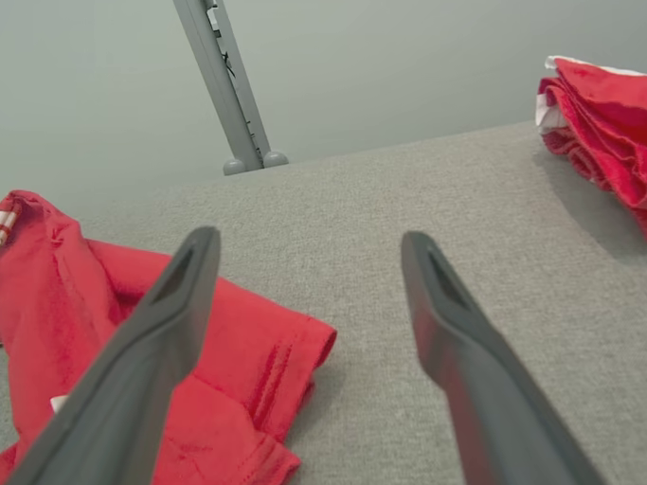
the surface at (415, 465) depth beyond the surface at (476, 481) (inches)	4
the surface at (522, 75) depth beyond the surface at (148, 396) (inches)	22
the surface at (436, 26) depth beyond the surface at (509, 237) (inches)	14
